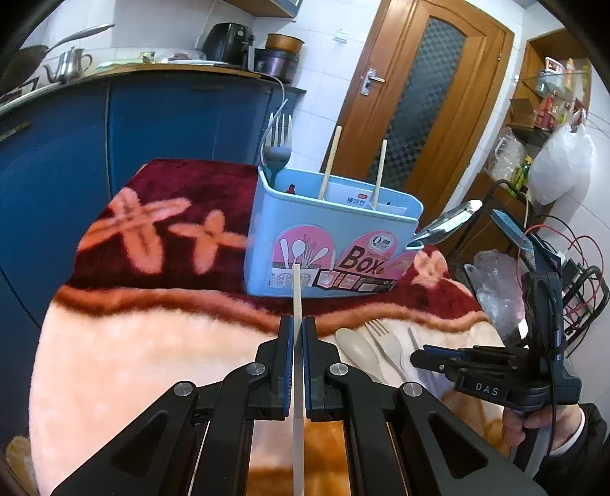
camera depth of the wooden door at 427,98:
98 cm
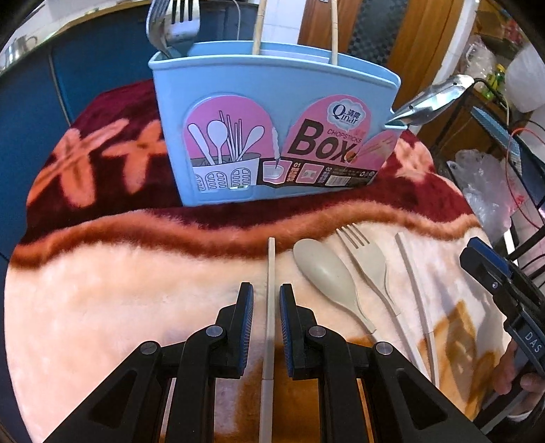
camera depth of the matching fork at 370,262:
14 cm
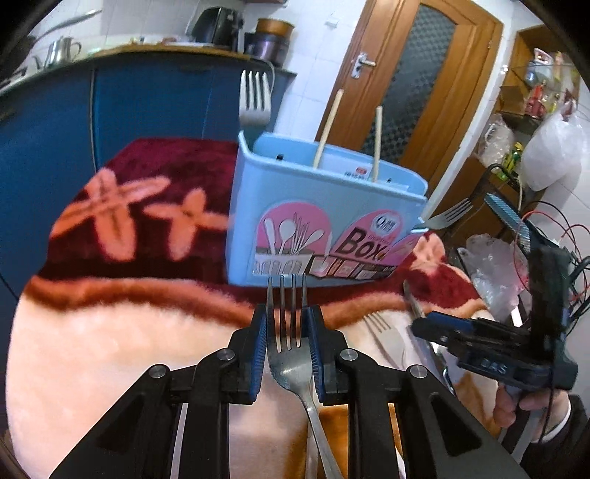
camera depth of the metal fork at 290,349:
11 cm
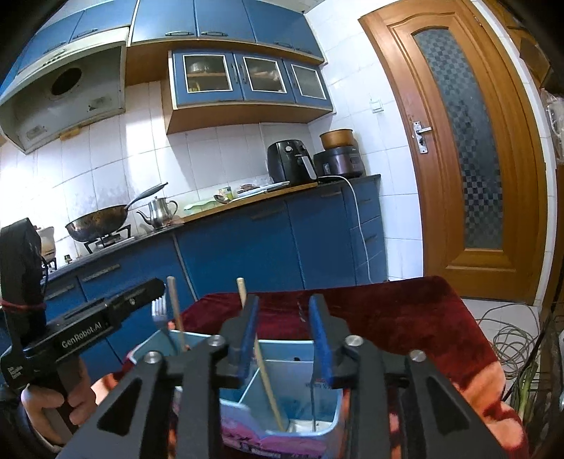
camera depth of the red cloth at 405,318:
27 cm
